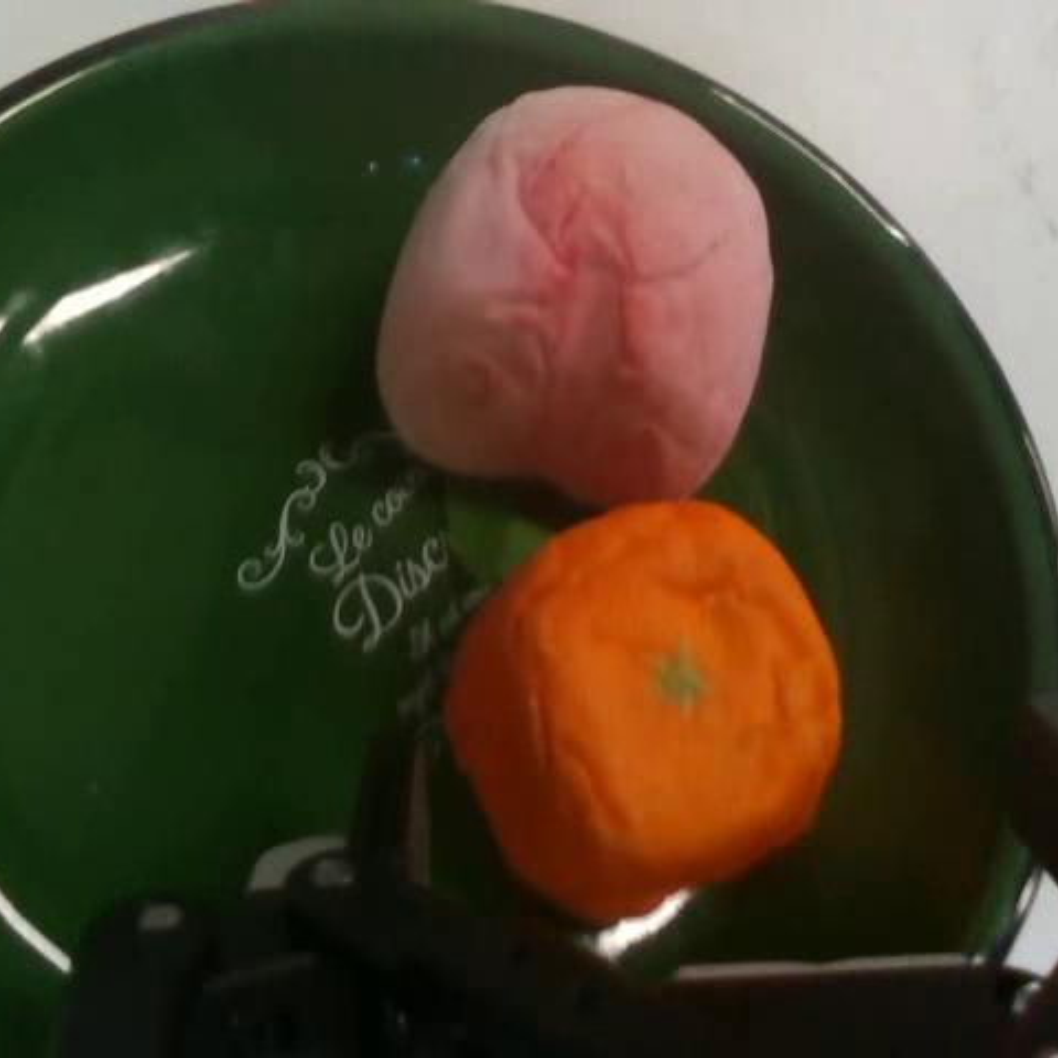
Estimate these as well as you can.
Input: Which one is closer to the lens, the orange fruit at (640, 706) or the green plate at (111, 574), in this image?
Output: orange fruit
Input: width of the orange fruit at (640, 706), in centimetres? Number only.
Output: 6.0
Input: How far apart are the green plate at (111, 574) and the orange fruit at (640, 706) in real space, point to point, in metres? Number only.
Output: 0.101
